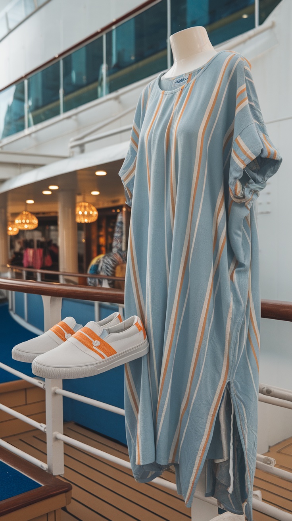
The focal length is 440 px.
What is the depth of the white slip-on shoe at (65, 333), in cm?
94.4
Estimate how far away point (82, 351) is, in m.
0.832
